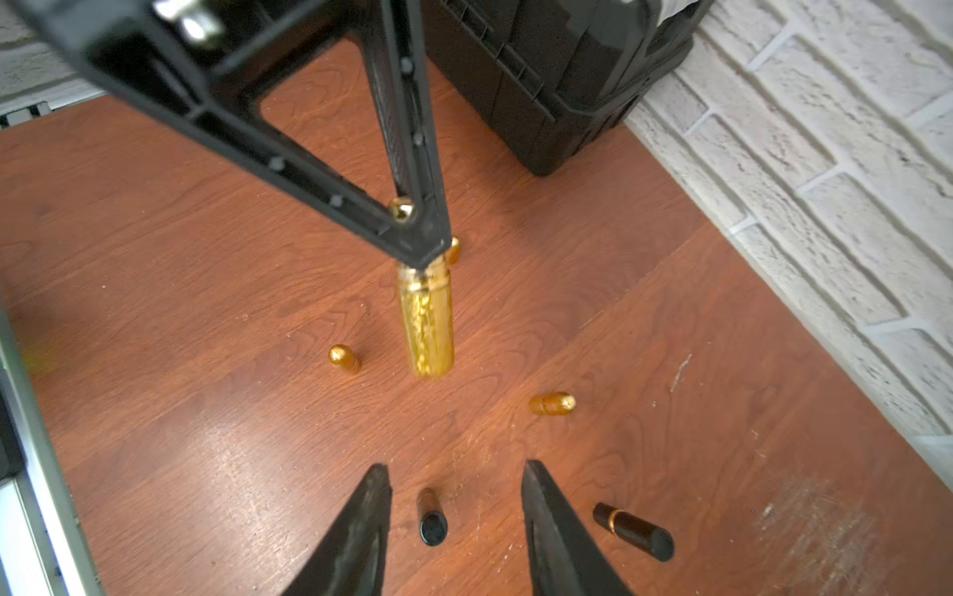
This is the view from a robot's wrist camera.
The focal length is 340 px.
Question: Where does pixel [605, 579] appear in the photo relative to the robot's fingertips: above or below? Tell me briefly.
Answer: Pixel [605, 579] appears below the robot's fingertips in the photo.

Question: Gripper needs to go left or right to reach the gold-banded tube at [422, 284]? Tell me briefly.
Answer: Going by the photo, left.

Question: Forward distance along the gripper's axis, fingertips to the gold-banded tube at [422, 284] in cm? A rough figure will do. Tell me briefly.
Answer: The gold-banded tube at [422, 284]: 4 centimeters.

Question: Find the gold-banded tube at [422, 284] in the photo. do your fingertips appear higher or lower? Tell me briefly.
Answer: In the photo, the fingertips appear lower than the gold-banded tube at [422, 284].

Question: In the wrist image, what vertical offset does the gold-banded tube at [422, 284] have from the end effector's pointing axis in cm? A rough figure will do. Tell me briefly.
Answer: Target offset 4 centimeters up.

